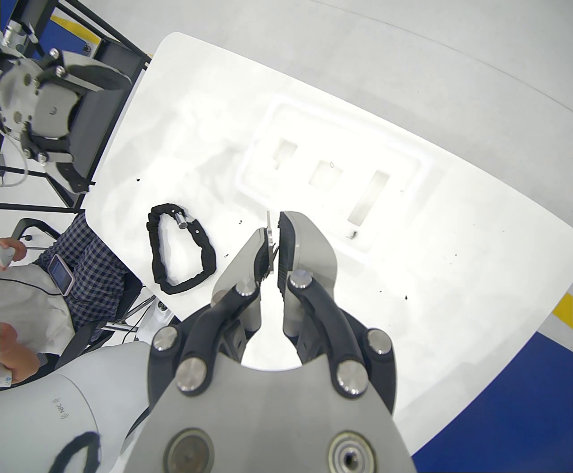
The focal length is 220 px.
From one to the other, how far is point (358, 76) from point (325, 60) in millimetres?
190

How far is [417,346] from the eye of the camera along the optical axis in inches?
14.49

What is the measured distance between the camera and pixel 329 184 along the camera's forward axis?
1.256 feet

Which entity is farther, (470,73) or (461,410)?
(470,73)

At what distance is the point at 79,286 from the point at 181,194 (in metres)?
0.523

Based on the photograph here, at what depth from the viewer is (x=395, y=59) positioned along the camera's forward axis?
0.896 m

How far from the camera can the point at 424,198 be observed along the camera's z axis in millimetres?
360

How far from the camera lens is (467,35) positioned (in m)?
0.802

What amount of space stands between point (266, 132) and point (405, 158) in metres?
0.255

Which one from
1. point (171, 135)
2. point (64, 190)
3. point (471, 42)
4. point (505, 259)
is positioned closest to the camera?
point (505, 259)

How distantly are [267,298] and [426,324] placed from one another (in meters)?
0.299

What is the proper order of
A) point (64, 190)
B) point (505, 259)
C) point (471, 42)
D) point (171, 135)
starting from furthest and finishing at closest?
point (64, 190) → point (471, 42) → point (171, 135) → point (505, 259)

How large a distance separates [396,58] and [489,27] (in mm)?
408

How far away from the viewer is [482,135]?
2.630ft

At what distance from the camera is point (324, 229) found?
383 millimetres

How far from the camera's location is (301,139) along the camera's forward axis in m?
0.397

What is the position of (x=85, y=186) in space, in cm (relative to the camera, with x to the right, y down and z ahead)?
(-25.3, -5.7, 26.3)

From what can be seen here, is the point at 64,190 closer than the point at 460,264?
No

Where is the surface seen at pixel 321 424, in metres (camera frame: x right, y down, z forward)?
(0.009, 0.046, 0.049)

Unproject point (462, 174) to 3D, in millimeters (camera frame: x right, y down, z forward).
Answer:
(303, -95, 341)

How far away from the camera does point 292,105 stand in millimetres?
399

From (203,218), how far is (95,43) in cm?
198.5

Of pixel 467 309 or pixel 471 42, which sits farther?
pixel 471 42
